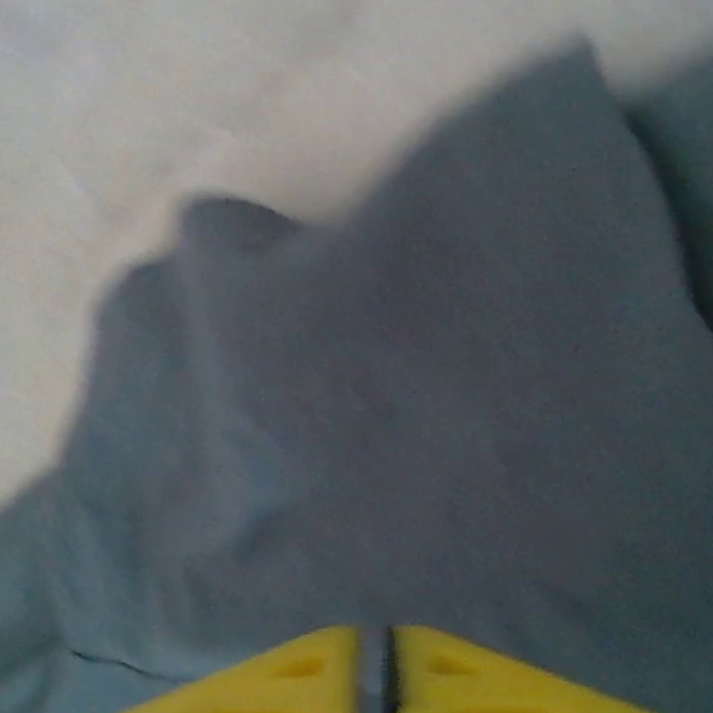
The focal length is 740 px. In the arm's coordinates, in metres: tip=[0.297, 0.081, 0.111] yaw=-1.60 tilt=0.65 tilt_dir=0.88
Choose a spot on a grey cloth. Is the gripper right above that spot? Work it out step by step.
Grey cloth: at (225, 508)
Going straight down, the gripper lands at: (562, 523)
Error right in the image ≈ -0.088 m
Error up in the image ≈ -0.005 m, ignoring height (the point only appears above the landing spot because of the viewpoint)
Image right, in the arm's axes = (cos(yaw), sin(yaw)) = (cos(-1.60), sin(-1.60)) = (-0.029, -1.000)
Image up, in the arm's axes = (-sin(yaw), cos(yaw)) = (1.000, -0.029)
Move = error right × image right + error up × image up = -0.088 × (-0.029, -1.000) + (-0.005) × (1.000, -0.029) = (-0.002, 0.088) m
Goal = tip + move = (0.297, 0.081) + (-0.002, 0.088) = (0.295, 0.169) m
Length of the move = √((-0.002)² + 0.088²) = 0.088 m
Lined up (within 0.02 m)? 0.088 ≥ 0.02, so no
